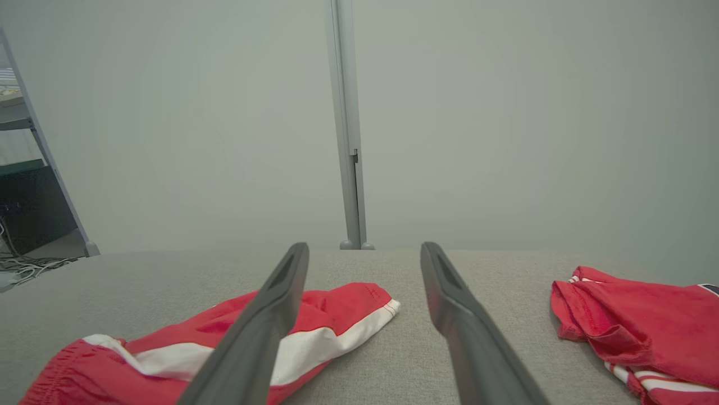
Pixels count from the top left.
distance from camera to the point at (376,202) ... 30 inches
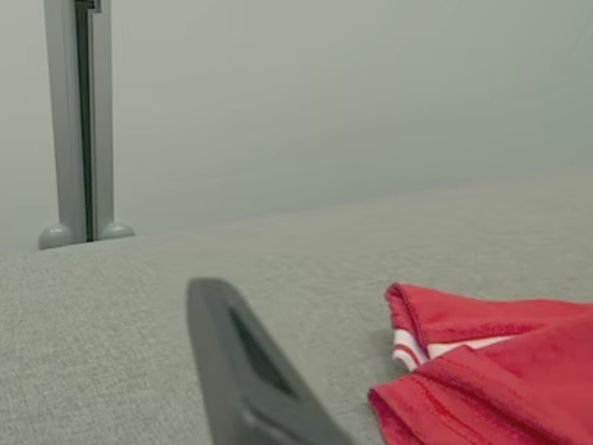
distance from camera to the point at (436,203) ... 22 inches
